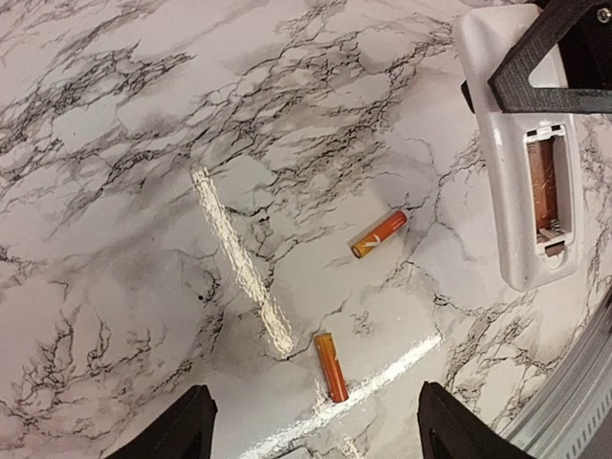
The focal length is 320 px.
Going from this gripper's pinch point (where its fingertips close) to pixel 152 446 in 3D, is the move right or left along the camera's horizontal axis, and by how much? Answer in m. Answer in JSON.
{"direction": "left", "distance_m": 0.037}

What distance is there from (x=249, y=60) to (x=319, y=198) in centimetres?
12.8

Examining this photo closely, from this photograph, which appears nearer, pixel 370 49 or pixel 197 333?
pixel 197 333

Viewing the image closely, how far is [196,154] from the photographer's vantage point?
0.659 ft

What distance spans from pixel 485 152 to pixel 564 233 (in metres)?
0.06

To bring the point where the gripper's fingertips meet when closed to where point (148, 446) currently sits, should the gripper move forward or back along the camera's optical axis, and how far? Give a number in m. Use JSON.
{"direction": "back", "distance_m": 0.037}

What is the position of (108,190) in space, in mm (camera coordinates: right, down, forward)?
(-134, -30, 183)

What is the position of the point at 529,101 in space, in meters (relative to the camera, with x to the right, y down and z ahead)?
(0.082, -0.051, 0.096)

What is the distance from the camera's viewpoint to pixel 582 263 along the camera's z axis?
0.25m

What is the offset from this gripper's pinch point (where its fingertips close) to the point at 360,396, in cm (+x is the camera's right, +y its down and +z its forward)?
(2.9, 4.7, 9.2)

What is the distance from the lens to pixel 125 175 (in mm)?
188

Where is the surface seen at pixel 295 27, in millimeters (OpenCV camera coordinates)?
(-15, -185, 245)

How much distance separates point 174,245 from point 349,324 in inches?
4.65

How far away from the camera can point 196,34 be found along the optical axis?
22.5 cm

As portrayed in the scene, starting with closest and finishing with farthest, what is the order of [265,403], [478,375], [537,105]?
[537,105] → [265,403] → [478,375]

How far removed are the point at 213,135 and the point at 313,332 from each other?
0.475 ft

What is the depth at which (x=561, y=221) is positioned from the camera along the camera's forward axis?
0.12 m

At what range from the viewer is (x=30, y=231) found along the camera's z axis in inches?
6.46

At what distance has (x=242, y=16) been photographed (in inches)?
9.38

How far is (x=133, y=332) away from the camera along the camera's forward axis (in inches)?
6.59

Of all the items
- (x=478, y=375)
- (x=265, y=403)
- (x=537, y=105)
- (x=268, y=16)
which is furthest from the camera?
(x=268, y=16)

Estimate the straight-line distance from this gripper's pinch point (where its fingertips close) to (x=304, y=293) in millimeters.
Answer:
103

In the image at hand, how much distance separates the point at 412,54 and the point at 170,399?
1.119 feet

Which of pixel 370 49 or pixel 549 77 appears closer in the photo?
pixel 549 77

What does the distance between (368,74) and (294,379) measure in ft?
0.78

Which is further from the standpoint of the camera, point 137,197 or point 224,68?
point 224,68

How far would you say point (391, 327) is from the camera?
0.653ft
